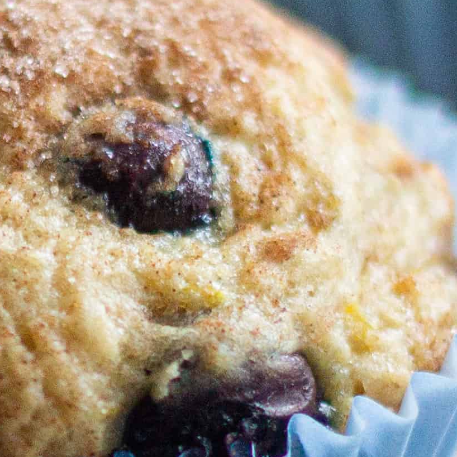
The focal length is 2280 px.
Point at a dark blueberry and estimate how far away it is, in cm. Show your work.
Position in the image: (224, 413)
Endpoints: (123, 440), (315, 386)
Apparent span = √((315 − 123)² + (440 − 386)²) = 199 px
True span ≈ 1.4 cm
Depth = focal length × true span ÷ apparent span = 2280 × 1.4 ÷ 199 = 16.0 cm
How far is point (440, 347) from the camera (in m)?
0.169
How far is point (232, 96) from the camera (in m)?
0.169
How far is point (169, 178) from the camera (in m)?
0.164
